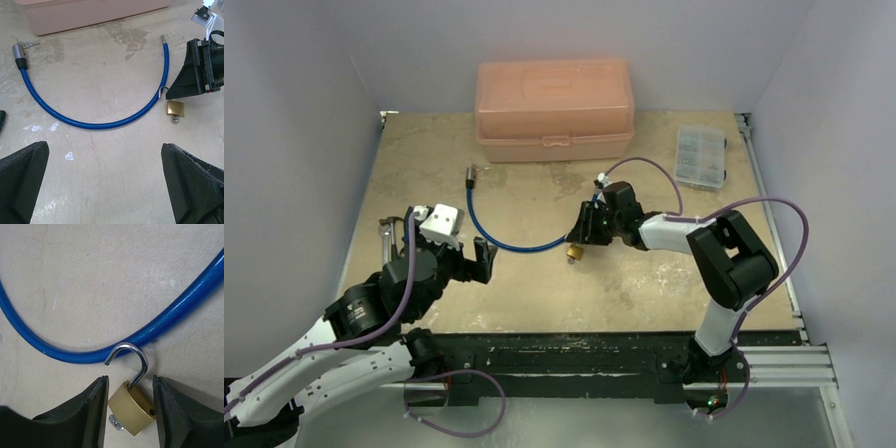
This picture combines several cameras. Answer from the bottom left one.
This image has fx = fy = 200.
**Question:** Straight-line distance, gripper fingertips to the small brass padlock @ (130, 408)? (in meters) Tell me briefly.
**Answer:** Approximately 0.029m.

